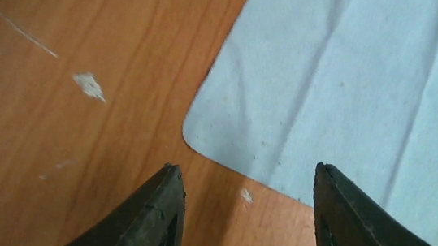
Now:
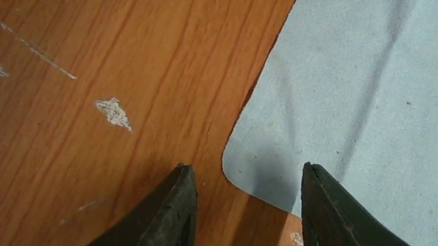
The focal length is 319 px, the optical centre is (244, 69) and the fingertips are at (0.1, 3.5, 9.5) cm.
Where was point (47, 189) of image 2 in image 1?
[28, 149]
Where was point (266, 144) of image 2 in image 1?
[220, 115]
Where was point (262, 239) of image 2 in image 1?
[215, 194]
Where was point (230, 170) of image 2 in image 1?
[189, 136]
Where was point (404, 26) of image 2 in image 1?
[340, 20]
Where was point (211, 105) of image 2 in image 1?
[174, 82]
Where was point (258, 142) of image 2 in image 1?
[214, 113]
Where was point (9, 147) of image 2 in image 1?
out of view
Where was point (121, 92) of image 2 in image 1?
[96, 68]
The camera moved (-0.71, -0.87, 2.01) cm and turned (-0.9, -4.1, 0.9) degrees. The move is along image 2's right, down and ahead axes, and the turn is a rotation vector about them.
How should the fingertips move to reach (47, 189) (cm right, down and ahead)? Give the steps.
Match in image 1: (28, 149)
Lens distortion: small
Without the rotation = (28, 149) rotated by (0.9, 4.1, -0.9) degrees = (62, 143)
Shift in y = 143 − 189 = -46 px
Pixels from centre = 143 − 69 = 74 px
Depth = (focal length × move down − pixels from centre × move ahead) ÷ shift = (319 × (-0.87) − 74 × 2.01) ÷ (-46) = (-277.53 − 148.74) ÷ (-46) = -426.27 ÷ (-46) = 9.3 cm
Right of the camera = (x − centre x) × depth ÷ focal length = (47 − 244) × 9.3 ÷ 319 = -5.7 cm
Down from the camera = (y − centre y) × depth ÷ focal length = (189 − 69) × 9.3 ÷ 319 = 3.5 cm
Offset = (right, down, depth) − fingertips = (-5.7, 3.5, 9.3) − (0.1, 3.5, 9.5) = (-5.8, 0.0, -0.2) cm
Would the fingertips close on that exact spot? no
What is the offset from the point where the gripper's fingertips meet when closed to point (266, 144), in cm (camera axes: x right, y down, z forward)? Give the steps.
Match in image 1: (220, 115)
Lens distortion: small
Without the rotation = (220, 115) rotated by (0.9, 4.1, -0.9) degrees = (244, 110)
Shift in y = 110 − 144 = -34 px
Pixels from centre = 110 − 69 = 41 px
Depth = (focal length × move down − pixels from centre × move ahead) ÷ shift = (319 × (-0.87) − 41 × 2.01) ÷ (-34) = (-277.53 − 82.41) ÷ (-34) = -359.94 ÷ (-34) = 10.6 cm
Right of the camera = (x − centre x) × depth ÷ focal length = (266 − 244) × 10.6 ÷ 319 = 0.7 cm
Down from the camera = (y − centre y) × depth ÷ focal length = (144 − 69) × 10.6 ÷ 319 = 2.5 cm
Offset = (right, down, depth) − fingertips = (0.7, 2.5, 10.6) − (0.1, 3.5, 9.5) = (0.6, -1.0, 1.1) cm
Would the fingertips close on that exact spot? maybe
